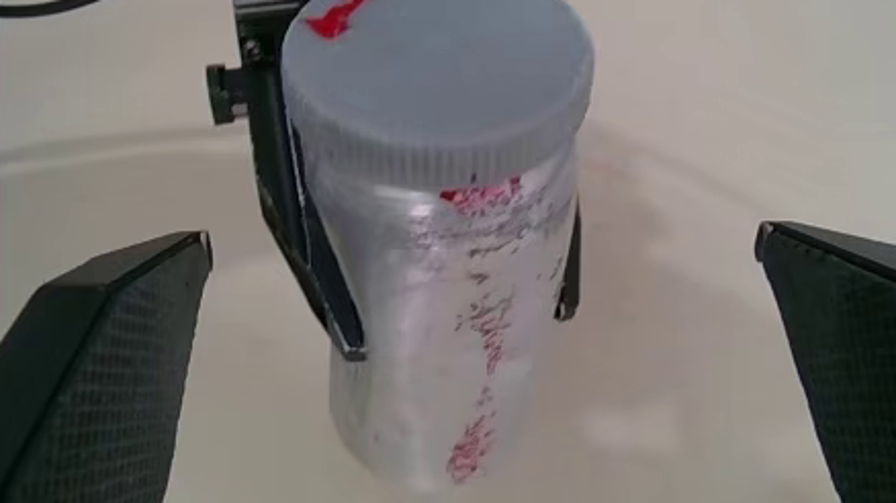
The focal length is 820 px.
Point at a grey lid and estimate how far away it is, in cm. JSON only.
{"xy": [453, 82], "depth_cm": 12.6}
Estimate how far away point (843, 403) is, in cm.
8.4
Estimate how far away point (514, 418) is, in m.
0.180
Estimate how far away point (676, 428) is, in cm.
27.7
